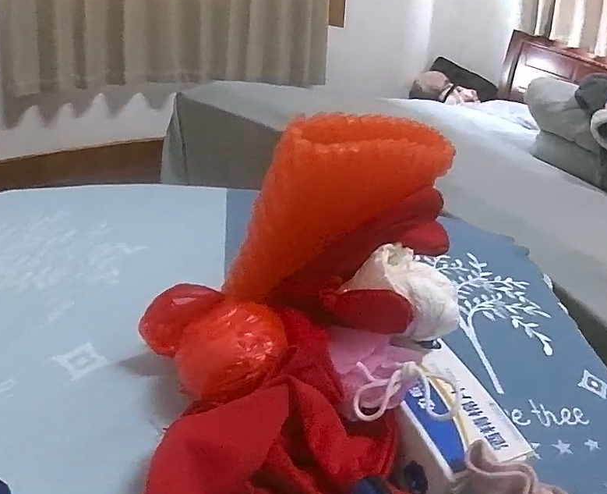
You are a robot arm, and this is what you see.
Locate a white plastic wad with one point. <408, 286>
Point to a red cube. No red cube in view.
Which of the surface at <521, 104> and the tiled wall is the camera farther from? No tiled wall in view.
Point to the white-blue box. <463, 435>
